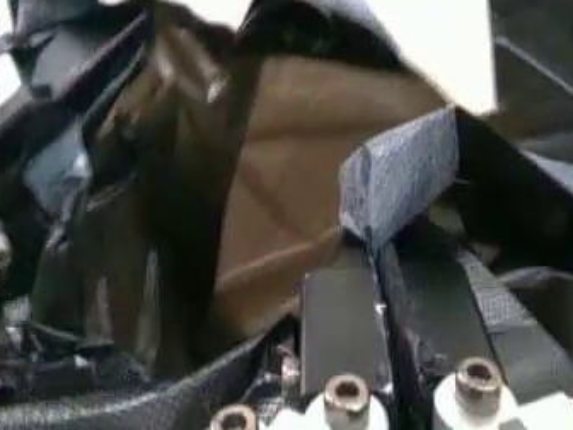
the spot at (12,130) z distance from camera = 14.8 centimetres
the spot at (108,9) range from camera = 16.3 centimetres
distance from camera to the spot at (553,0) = 39.8 centimetres
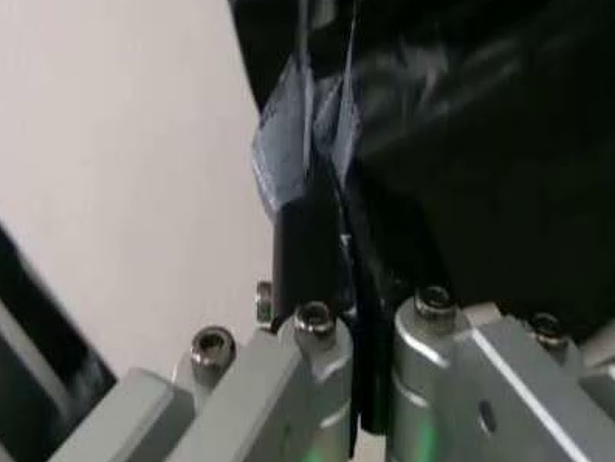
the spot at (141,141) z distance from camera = 48.7 centimetres
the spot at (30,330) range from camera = 110.5 centimetres
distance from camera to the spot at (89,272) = 65.3 centimetres
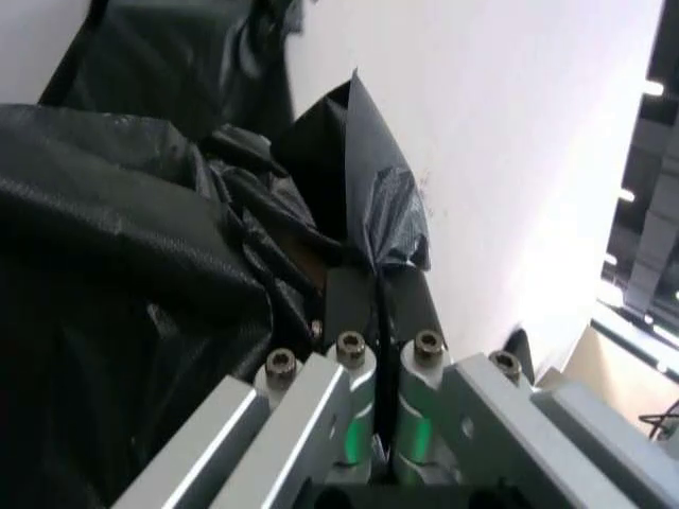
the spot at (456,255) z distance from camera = 110.0 centimetres
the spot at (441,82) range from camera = 76.1 centimetres
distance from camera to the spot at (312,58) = 52.3 centimetres
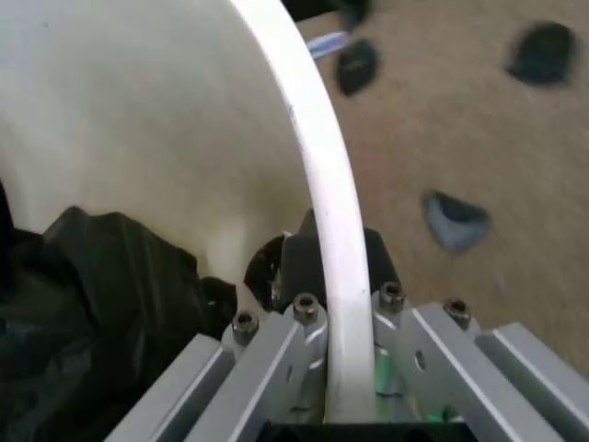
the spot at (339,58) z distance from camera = 42.7 centimetres
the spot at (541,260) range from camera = 29.5 centimetres
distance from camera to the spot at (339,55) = 42.7 centimetres
